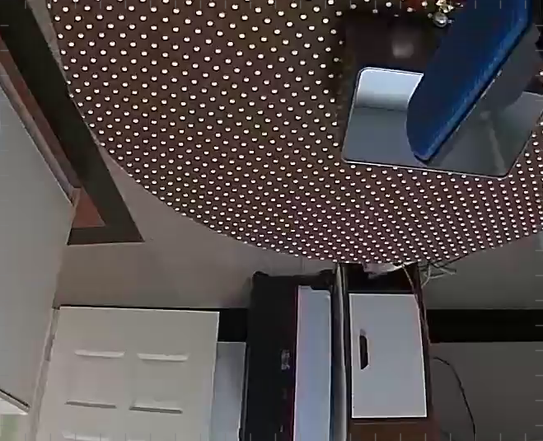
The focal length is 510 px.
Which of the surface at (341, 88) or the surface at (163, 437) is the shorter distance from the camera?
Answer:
surface at (341, 88)
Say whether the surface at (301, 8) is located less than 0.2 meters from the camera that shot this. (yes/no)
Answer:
no
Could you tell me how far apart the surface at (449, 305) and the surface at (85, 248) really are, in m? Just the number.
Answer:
1.68
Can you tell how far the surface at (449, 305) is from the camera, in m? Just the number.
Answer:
2.33
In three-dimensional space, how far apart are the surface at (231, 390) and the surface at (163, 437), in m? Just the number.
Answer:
0.39
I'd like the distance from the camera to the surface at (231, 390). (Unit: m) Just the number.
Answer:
2.25
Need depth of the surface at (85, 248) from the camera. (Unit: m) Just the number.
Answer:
1.97
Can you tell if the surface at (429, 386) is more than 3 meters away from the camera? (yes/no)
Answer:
no
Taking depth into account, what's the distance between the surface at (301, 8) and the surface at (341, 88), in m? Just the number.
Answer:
0.07
